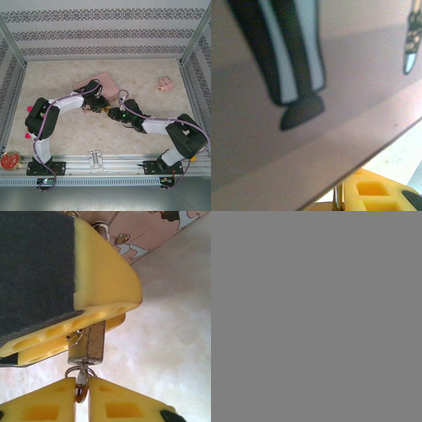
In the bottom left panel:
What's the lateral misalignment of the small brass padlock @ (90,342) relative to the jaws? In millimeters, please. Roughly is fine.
right by 4 millimetres
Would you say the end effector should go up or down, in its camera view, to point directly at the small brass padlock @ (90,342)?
up
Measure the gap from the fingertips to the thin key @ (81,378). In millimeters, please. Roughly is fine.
5 millimetres
